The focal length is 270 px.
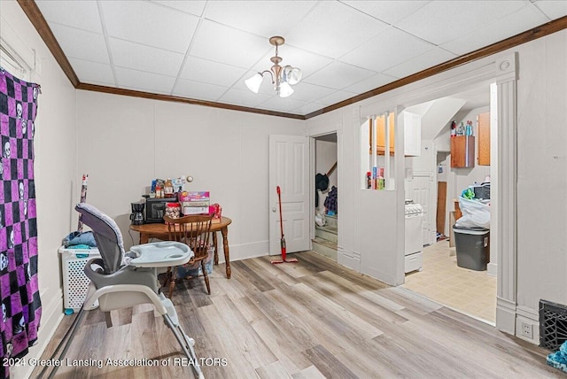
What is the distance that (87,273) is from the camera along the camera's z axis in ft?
5.37

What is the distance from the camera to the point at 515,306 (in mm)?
2230

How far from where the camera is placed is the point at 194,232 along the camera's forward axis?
10.2ft

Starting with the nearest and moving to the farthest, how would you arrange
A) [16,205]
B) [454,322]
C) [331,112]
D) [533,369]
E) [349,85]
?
[16,205] → [533,369] → [454,322] → [349,85] → [331,112]

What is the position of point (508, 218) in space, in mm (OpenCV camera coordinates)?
(1873, 240, 2270)

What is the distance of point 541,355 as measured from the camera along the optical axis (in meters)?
1.97

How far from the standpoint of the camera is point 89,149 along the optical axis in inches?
131

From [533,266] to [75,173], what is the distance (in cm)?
461

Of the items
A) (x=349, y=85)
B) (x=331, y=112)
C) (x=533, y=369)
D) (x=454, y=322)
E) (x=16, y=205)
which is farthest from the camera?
(x=331, y=112)

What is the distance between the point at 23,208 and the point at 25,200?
6 cm

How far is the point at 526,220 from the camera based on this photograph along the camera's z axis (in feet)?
7.13

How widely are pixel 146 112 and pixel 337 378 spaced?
3652mm

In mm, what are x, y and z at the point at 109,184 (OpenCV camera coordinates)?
(-2197, -61, 3434)

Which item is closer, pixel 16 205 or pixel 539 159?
pixel 16 205

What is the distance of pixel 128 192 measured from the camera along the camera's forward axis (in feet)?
11.6

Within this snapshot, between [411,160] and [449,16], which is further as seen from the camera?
[411,160]

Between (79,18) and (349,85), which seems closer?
(79,18)

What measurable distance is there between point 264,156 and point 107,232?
319cm

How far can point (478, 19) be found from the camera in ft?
6.43

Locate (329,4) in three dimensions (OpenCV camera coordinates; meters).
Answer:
(0.30, -1.22, 1.79)

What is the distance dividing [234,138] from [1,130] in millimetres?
2992

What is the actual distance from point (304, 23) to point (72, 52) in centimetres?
211

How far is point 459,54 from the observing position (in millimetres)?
2498
